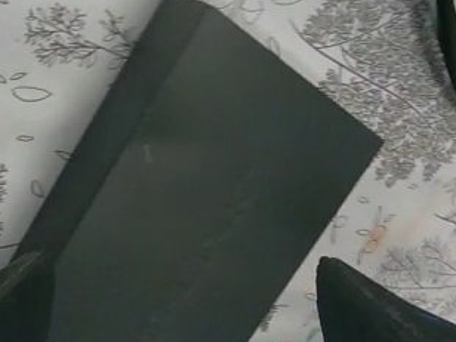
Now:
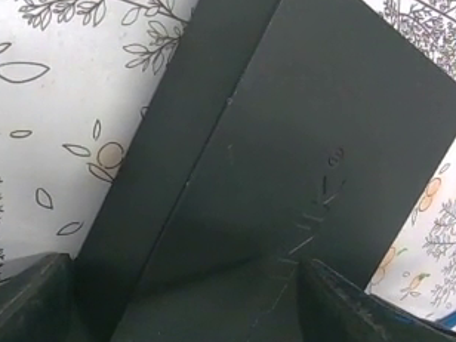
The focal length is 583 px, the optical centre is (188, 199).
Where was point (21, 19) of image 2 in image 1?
[34, 58]
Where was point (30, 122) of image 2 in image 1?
[33, 130]
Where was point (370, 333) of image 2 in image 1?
on the gripper
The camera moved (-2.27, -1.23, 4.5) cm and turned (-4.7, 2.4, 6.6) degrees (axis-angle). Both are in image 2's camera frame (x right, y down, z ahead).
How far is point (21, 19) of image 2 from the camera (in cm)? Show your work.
Same point in image 1: (34, 58)
Lens distortion: small
Without the rotation = (34, 58) rotated by (4.7, -2.4, -6.6) degrees = (-15, 25)
Parallax in x = -15 - 21 = -36 px
Pixels from centre = -15 - 188 = -203 px
Depth = (focal length * move right - pixels from centre * move ahead) / parallax = (583 * (-2.27) - (-203) * 4.5) / (-36) = (-1323.41 - (-913.5)) / (-36) = -409.91 / (-36) = 11.4 cm
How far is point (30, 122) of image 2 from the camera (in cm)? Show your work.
Same point in image 1: (33, 130)
Lens distortion: small
Without the rotation = (33, 130) rotated by (4.7, -2.4, -6.6) degrees = (-5, 100)
Parallax in x = -5 - 30 = -35 px
Pixels from centre = -5 - 188 = -193 px
Depth = (focal length * move right - pixels from centre * move ahead) / parallax = (583 * (-2.27) - (-193) * 4.5) / (-35) = (-1323.41 - (-868.5)) / (-35) = -454.91 / (-35) = 13.0 cm
